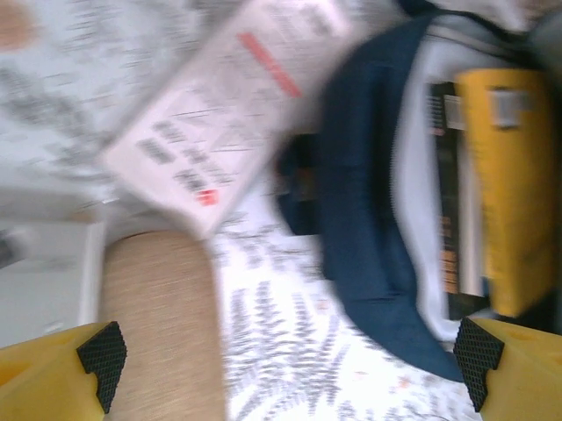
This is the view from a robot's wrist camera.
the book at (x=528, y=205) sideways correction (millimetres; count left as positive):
-145
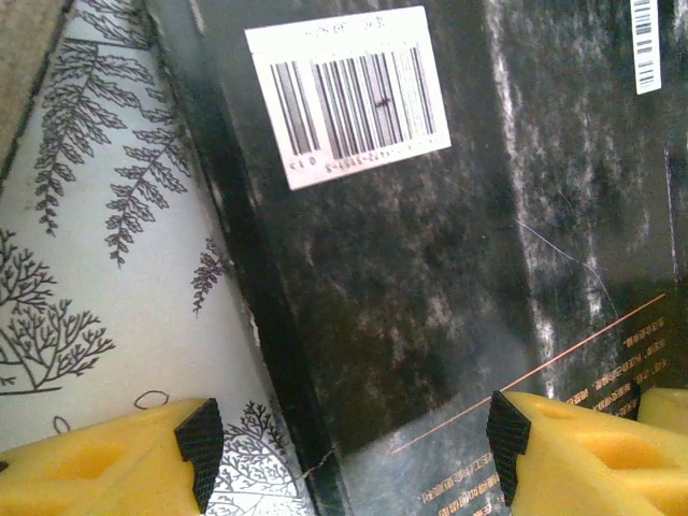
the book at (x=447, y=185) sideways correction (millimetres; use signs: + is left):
-22
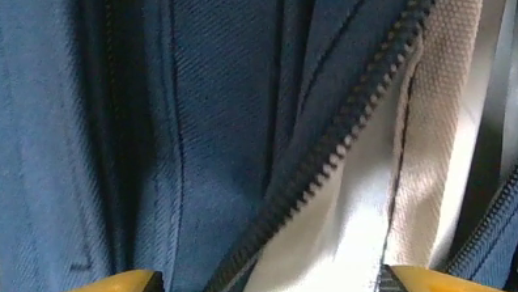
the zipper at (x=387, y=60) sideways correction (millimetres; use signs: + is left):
-18
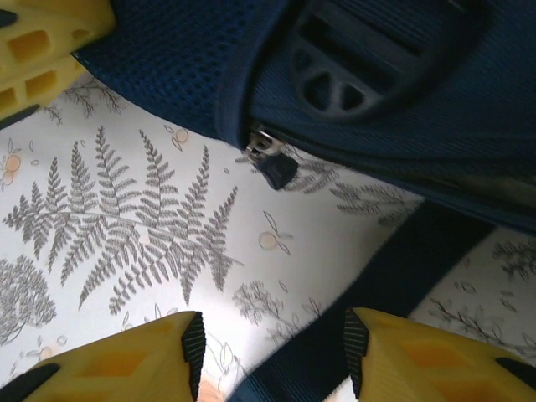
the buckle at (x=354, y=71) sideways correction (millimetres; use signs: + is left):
-17
